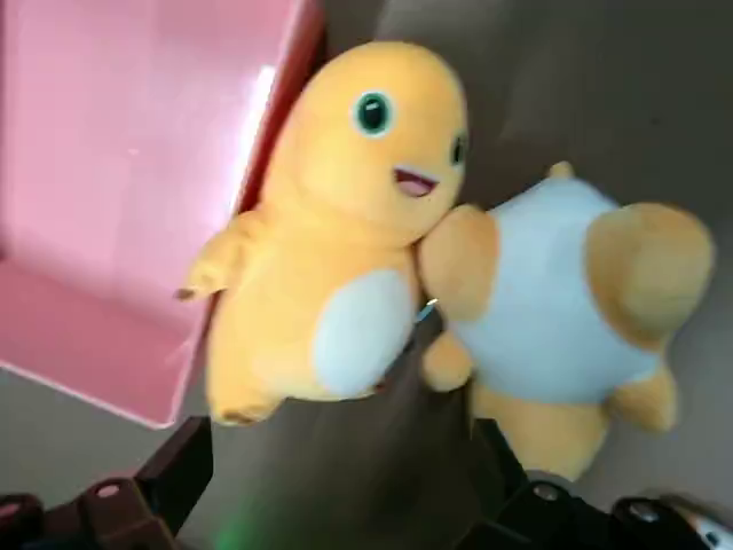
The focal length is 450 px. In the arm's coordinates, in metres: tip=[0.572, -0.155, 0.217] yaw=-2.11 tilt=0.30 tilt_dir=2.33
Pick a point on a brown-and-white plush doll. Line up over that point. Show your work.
Brown-and-white plush doll: at (561, 311)
Spot straight below the gripper: (372, 292)
Error right in the picture ≈ 0.106 m
Error up in the picture ≈ -0.006 m
Picture right, in the arm's axes = (cos(yaw), sin(yaw)) = (cos(-2.11), sin(-2.11)) = (-0.513, -0.858)
Picture up, in the arm's axes = (-sin(yaw), cos(yaw)) = (0.858, -0.513)
Move = error right × picture right + error up × picture up = 0.106 × (-0.513, -0.858) + (-0.006) × (0.858, -0.513) = (-0.060, -0.088) m
Goal = tip + move = (0.572, -0.155) + (-0.060, -0.088) = (0.512, -0.243) m
Distance to move = √((-0.060)² + (-0.088)²) = 0.107 m
Lined up already (within 0.02 m)? 0.107 ≥ 0.02, so no
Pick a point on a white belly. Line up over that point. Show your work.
White belly: at (364, 335)
Spot straight below the gripper: (372, 292)
Error right in the picture ≈ -0.004 m
Error up in the picture ≈ -0.025 m
Picture right, in the arm's axes = (cos(yaw), sin(yaw)) = (cos(-2.11), sin(-2.11)) = (-0.513, -0.858)
Picture up, in the arm's axes = (-sin(yaw), cos(yaw)) = (0.858, -0.513)
Move = error right × picture right + error up × picture up = -0.004 × (-0.513, -0.858) + (-0.025) × (0.858, -0.513) = (-0.019, 0.016) m
Goal = tip + move = (0.572, -0.155) + (-0.019, 0.016) = (0.553, -0.139) m
Distance to move = √((-0.019)² + 0.016²) = 0.025 m
Lined up already (within 0.02 m)? 0.025 ≥ 0.02, so no
